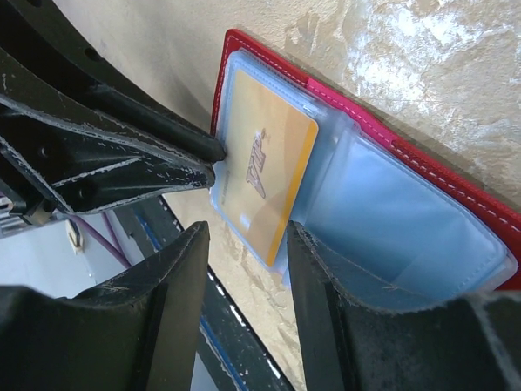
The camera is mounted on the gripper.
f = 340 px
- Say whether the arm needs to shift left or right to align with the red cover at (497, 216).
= right
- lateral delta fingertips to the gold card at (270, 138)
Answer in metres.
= right: 0.011
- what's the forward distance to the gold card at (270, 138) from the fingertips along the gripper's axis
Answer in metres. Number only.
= 0.029
